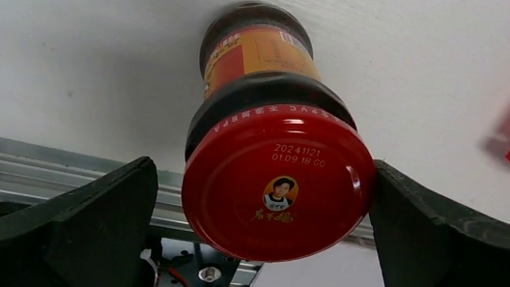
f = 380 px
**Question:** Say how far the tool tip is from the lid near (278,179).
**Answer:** 29 mm.

